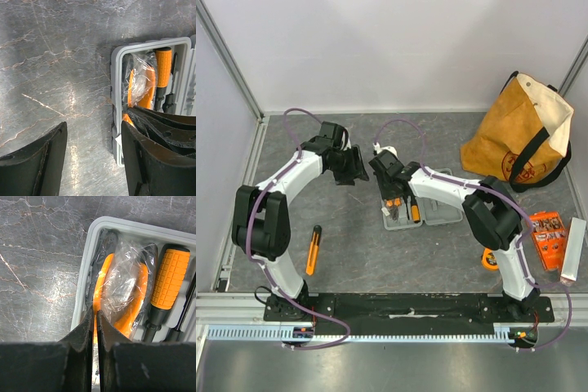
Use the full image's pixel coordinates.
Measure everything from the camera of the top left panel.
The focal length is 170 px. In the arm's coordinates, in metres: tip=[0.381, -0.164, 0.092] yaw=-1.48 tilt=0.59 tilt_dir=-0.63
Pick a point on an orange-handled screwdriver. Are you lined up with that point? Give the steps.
Orange-handled screwdriver: at (162, 69)
Spot straight below the gripper: (68, 95)
Gap right in the picture ≈ 0.128 m
Gap up in the picture ≈ 0.027 m
Picture right, in the arm's axes = (cos(yaw), sin(yaw)) = (cos(-1.48), sin(-1.48)) = (0.091, -0.996)
Picture up, in the arm's axes = (-sin(yaw), cos(yaw)) = (0.996, 0.091)
Move = gap right × picture right + gap up × picture up = 0.128 × (0.091, -0.996) + 0.027 × (0.996, 0.091) = (0.039, -0.125) m
Target = tip + move = (0.381, -0.164) + (0.039, -0.125) = (0.420, -0.289) m
Length of the move = √(0.039² + (-0.125)²) = 0.131 m
Lined up (within 0.02 m)? 0.131 ≥ 0.02, so no
